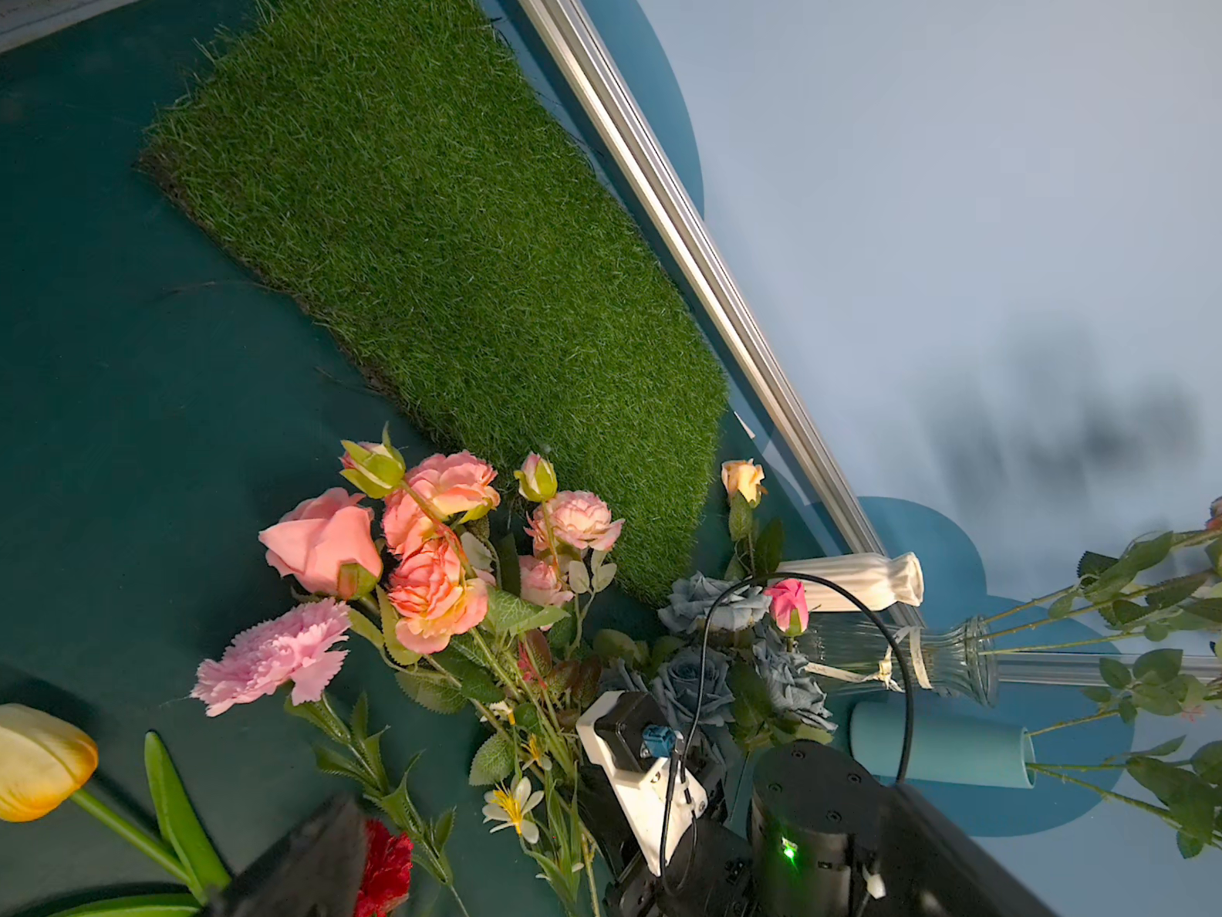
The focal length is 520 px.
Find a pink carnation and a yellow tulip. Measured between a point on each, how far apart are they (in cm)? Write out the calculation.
Pink carnation: at (576, 516), depth ≈ 36.3 cm
Yellow tulip: at (21, 760), depth ≈ 20.2 cm
Gap in the image plane ≈ 22.1 cm
Depth gap = 36.3 − 20.2 = 16.1 cm
Straight-line distance = √(gap in the image plane² + depth gap²) = √(22.1² + 16.1²) = 27.3 cm
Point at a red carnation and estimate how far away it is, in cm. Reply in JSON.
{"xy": [391, 851], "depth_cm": 28.6}
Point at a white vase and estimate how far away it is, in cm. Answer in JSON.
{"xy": [885, 580], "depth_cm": 52.2}
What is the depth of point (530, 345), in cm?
41.0
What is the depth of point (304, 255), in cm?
30.6
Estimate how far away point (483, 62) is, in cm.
40.3
